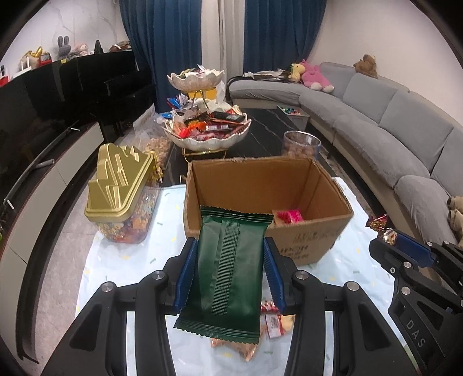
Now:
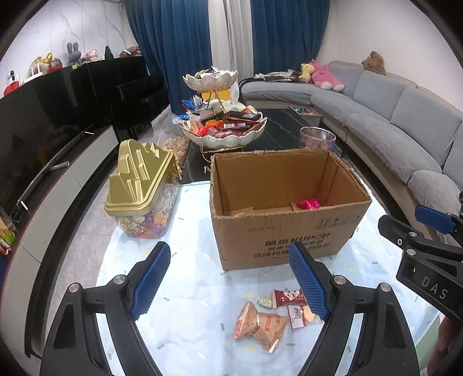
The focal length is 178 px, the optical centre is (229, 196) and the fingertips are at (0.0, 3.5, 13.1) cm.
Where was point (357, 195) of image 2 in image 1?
[339, 207]
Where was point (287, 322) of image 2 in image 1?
[264, 330]
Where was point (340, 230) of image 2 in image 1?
[319, 242]
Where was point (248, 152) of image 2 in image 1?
[226, 160]
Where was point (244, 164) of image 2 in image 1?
[223, 172]
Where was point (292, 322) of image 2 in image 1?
[269, 331]
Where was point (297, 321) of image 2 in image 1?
[274, 330]
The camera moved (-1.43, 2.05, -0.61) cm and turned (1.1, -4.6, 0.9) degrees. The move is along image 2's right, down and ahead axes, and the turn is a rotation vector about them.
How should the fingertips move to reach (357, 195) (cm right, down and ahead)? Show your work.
In image 1: (339, 207)
Lens distortion: too large to triangulate
Estimated depth ~ 23.6 cm
Right of the camera ~ 20.9 cm
Down from the camera ~ -0.1 cm
Offset = (right, down, depth) - fingertips = (20.9, -0.1, 23.6) - (0.0, 3.5, 13.1) = (20.9, -3.6, 10.5) cm
Between the fingers? no
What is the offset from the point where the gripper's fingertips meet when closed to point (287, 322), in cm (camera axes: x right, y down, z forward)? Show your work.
In image 1: (264, 330)
Lens distortion: too large to triangulate
Estimated depth ~ 21.6 cm
Right of the camera ~ 9.0 cm
Down from the camera ~ 19.6 cm
Offset = (right, down, depth) - fingertips = (9.0, 19.6, 21.6) - (0.0, 3.5, 13.1) = (9.0, 16.1, 8.5) cm
Between the fingers? no
